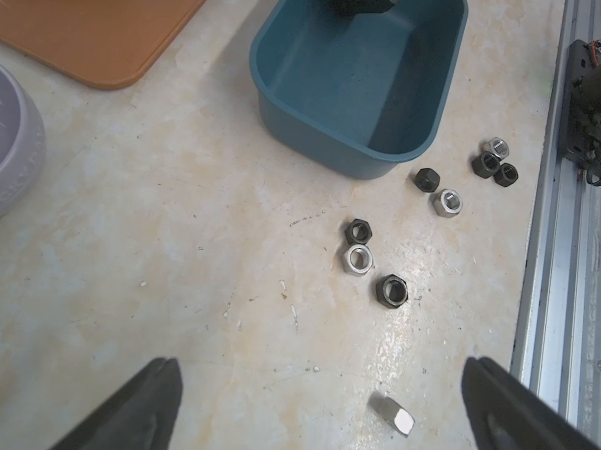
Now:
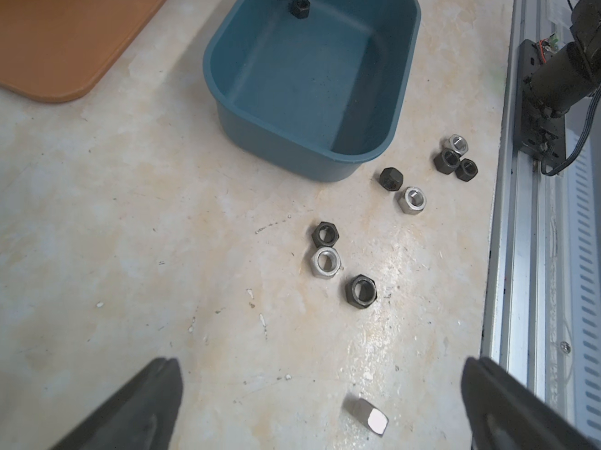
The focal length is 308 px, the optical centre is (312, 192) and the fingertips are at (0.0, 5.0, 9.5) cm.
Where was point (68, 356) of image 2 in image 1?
[114, 330]
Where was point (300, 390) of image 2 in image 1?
[328, 383]
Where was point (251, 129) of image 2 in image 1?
[291, 123]
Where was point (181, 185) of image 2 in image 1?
[221, 175]
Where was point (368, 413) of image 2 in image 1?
[395, 413]
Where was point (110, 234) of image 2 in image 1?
[154, 218]
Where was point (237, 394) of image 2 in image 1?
[267, 381]
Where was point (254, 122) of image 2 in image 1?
[295, 116]
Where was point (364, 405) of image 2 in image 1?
[390, 404]
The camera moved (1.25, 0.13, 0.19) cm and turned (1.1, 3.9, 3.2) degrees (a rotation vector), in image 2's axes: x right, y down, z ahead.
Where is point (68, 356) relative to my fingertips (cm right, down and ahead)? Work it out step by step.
Match in image 1: (114, 330)
Lens distortion: small
Without the rotation = (114, 330) rotated by (-1.1, -3.9, -3.2) degrees = (90, 356)
Disparity in x = 90 − 68 = 22 px
Pixels from centre = 90 − 312 = -222 px
Depth = (focal length × move right − pixels from centre × move ahead) ÷ disparity = (308 × 1.25 − (-222) × 0.19) ÷ 22 = (385 − (-42.18)) ÷ 22 = 427.18 ÷ 22 = 19.4 cm
Right of the camera ≈ -15.5 cm
Down from the camera ≈ 9.7 cm
From the fingertips = (right, down, depth) − fingertips = (-15.5, 9.7, 19.4) − (0.0, 5.0, 9.5) = (-15.5, 4.7, 9.9) cm
Would closing now pinch that exact spot? no
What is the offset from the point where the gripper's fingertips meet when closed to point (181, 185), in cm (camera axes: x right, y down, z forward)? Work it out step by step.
Match in image 1: (221, 175)
Lens distortion: small
Without the rotation = (221, 175) rotated by (-1.1, -3.9, -3.2) degrees = (197, 186)
Disparity in x = 197 − 181 = 16 px
Pixels from centre = 197 − 312 = -115 px
Depth = (focal length × move right − pixels from centre × move ahead) ÷ disparity = (308 × 1.25 − (-115) × 0.19) ÷ 16 = (385 − (-21.85)) ÷ 16 = 406.85 ÷ 16 = 25.4 cm
Right of the camera = (x − centre x) × depth ÷ focal length = (181 − 312) × 25.4 ÷ 308 = -10.8 cm
Down from the camera = (y − centre y) × depth ÷ focal length = (185 − 192) × 25.4 ÷ 308 = -0.6 cm
From the fingertips = (right, down, depth) − fingertips = (-10.8, -0.6, 25.4) − (0.0, 5.0, 9.5) = (-10.8, -5.6, 15.9) cm
Would closing now pinch that exact spot? no
